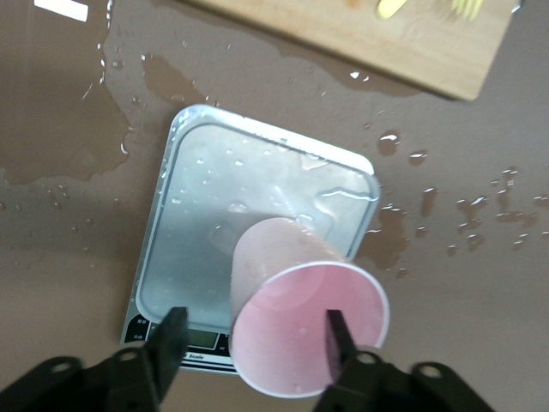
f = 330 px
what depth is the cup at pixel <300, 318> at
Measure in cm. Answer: 20.7
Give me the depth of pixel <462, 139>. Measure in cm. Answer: 27.4
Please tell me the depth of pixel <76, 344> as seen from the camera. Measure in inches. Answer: 10.4
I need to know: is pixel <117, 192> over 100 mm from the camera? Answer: Yes
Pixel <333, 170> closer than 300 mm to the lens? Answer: Yes
